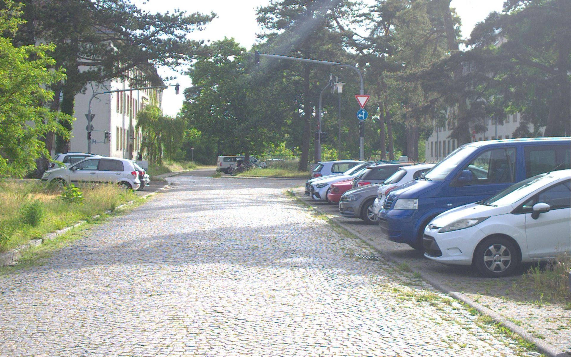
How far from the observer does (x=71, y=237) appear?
65.9 ft

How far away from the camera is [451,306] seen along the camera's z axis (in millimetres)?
11448

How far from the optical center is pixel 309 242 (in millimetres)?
19087

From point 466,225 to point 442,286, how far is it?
1398 millimetres

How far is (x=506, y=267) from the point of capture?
552 inches

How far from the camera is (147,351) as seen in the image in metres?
7.96

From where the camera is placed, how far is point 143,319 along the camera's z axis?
31.4 feet

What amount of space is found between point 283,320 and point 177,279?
11.6 ft

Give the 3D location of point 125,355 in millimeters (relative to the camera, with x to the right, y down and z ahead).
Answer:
(-1210, 1370, 7795)

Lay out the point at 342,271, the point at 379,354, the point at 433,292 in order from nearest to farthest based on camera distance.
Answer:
the point at 379,354 < the point at 433,292 < the point at 342,271

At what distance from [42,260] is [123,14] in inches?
1671

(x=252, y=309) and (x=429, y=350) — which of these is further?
(x=252, y=309)

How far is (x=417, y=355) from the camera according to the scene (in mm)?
8188

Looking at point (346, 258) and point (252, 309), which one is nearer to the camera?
point (252, 309)

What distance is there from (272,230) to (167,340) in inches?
515

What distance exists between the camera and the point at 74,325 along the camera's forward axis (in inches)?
364

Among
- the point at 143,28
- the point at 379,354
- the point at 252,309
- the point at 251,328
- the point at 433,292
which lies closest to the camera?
the point at 379,354

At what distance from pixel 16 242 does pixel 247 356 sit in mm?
9336

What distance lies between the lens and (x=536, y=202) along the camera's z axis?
1418 cm

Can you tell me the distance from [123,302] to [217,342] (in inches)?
105

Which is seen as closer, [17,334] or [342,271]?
[17,334]

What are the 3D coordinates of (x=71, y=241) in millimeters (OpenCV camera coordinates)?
(-4079, 1260, 19559)

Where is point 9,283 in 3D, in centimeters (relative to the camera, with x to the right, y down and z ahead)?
(-352, 138, 1308)
